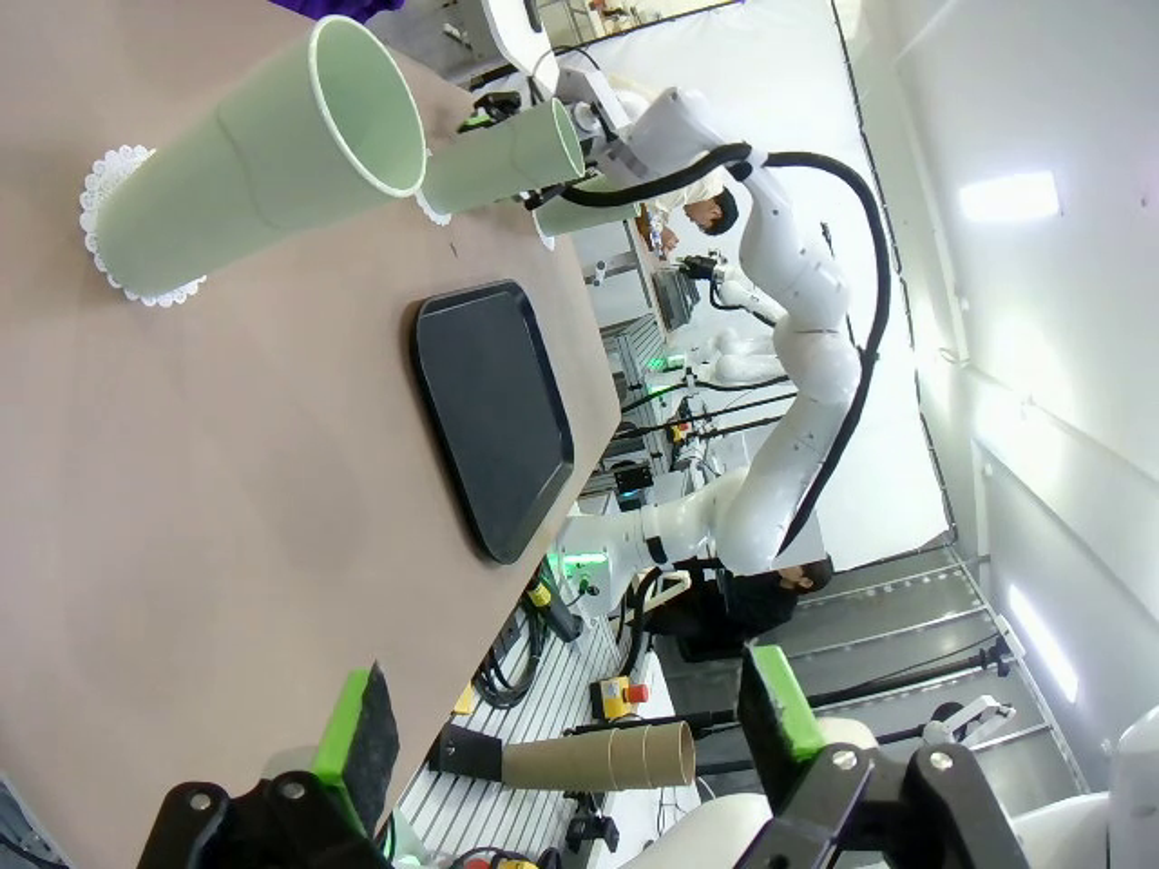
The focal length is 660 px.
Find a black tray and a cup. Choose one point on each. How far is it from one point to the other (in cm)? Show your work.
Black tray: at (480, 357), depth: about 68.2 cm
Cup: at (316, 140), depth: about 20.9 cm
Difference across the image: about 2.2 cm
Depth difference = 68.2 - 20.9 = 47.3 cm
Total distance = sqrt(difference across the image^2 + depth difference^2) = sqrt(2.2^2 + 47.3^2) = 47.4 cm
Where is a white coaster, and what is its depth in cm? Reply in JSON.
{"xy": [122, 162], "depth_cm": 27.1}
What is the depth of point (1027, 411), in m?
3.182
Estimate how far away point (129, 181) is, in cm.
24.8
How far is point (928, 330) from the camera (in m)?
3.814
